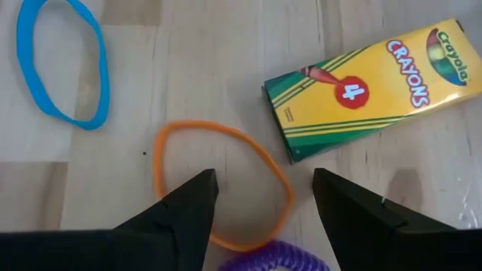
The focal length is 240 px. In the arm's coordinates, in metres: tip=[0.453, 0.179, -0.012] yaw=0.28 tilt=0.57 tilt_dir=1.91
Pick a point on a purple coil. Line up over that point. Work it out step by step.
Purple coil: pixel (280, 254)
Spot straight below the gripper: (269, 176)
Offset right in the image ≈ 0.004 m
Offset up in the image ≈ -0.032 m
Image right, in the arm's axes = (cos(yaw), sin(yaw)) = (cos(0.28), sin(0.28)) = (0.961, 0.276)
Image up, in the arm's axes = (-sin(yaw), cos(yaw)) = (-0.276, 0.961)
Move = offset right * image right + offset up * image up = 0.004 * (0.961, 0.276) + (-0.032) * (-0.276, 0.961) = (0.013, -0.030) m
New position = tip + move = (0.453, 0.179) + (0.013, -0.030) = (0.466, 0.149) m
Length of the move = sqrt(0.013^2 + (-0.030)^2) = 0.033 m
Already lined up (within 0.02 m)? 0.033 >= 0.02, so no
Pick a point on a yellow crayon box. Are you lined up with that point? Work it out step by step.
Yellow crayon box: pixel (410, 74)
Spot straight below the gripper: (269, 176)
Offset right in the image ≈ 0.063 m
Offset up in the image ≈ 0.043 m
Image right, in the arm's axes = (cos(yaw), sin(yaw)) = (cos(0.28), sin(0.28)) = (0.961, 0.276)
Image up, in the arm's axes = (-sin(yaw), cos(yaw)) = (-0.276, 0.961)
Move = offset right * image right + offset up * image up = 0.063 * (0.961, 0.276) + 0.043 * (-0.276, 0.961) = (0.049, 0.059) m
New position = tip + move = (0.453, 0.179) + (0.049, 0.059) = (0.502, 0.238) m
Length of the move = sqrt(0.049^2 + 0.059^2) = 0.077 m
Lined up (within 0.02 m)? 0.077 >= 0.02, so no
